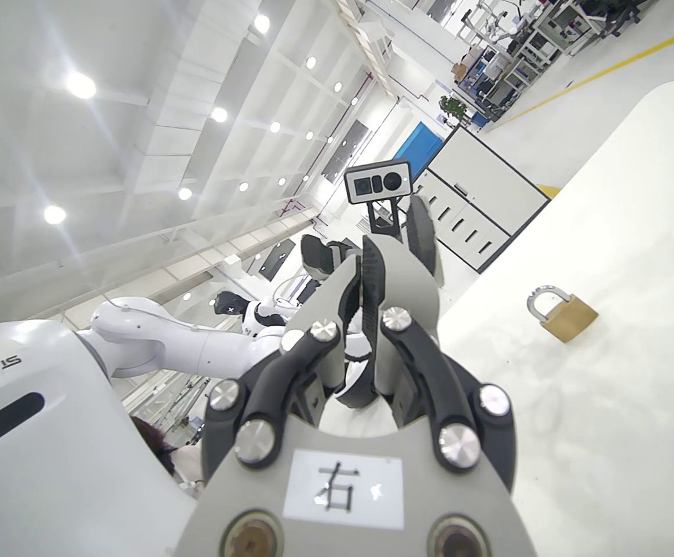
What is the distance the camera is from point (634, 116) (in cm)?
34.7

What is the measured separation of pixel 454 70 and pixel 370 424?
562.2cm

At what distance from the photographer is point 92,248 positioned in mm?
3425

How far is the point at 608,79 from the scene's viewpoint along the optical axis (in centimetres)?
216.1

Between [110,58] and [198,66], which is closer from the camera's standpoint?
[110,58]

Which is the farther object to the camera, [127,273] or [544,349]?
[127,273]

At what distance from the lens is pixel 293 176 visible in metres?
6.33

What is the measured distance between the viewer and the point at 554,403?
243 millimetres

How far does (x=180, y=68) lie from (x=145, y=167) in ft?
3.94

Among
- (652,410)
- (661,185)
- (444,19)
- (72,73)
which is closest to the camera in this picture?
(652,410)

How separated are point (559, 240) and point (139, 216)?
15.119 ft

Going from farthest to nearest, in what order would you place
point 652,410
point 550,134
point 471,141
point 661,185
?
point 550,134, point 471,141, point 661,185, point 652,410

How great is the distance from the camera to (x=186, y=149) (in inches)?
137.06

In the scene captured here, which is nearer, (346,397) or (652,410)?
(652,410)

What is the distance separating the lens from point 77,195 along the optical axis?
2.90 metres

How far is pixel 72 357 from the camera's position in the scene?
0.39 meters

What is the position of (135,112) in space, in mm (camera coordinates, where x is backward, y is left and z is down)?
(-2876, 2250, -1834)

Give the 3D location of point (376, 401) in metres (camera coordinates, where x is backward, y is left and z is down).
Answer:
(-2.213, -0.332, 0.949)

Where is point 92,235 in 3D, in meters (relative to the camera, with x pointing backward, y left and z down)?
(-3.353, 3.024, -0.518)

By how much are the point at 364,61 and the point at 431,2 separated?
1.71m

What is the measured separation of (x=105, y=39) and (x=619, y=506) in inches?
149.40

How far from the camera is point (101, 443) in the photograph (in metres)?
0.35

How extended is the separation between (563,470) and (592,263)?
0.22 m
